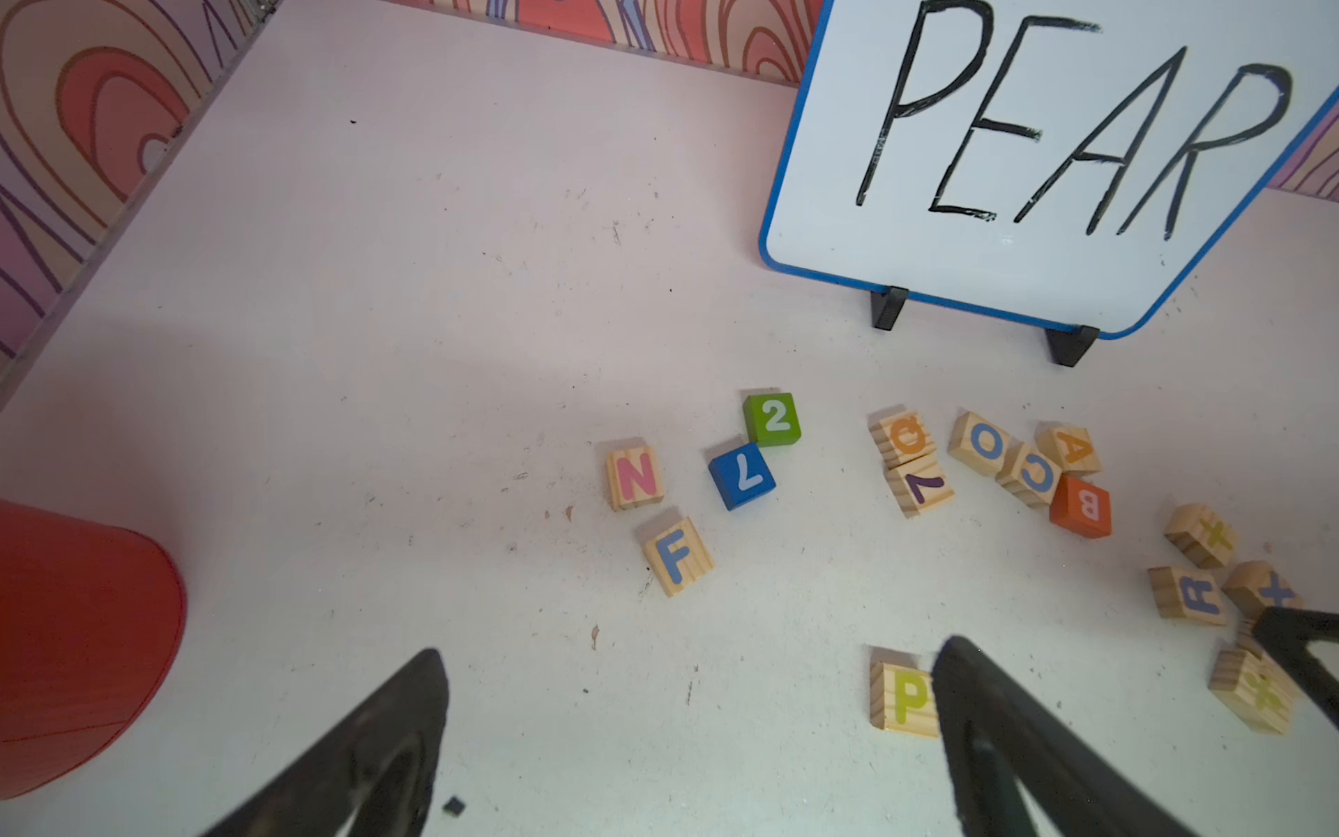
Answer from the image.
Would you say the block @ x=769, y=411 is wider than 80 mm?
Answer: no
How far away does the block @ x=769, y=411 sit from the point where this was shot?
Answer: 296 mm
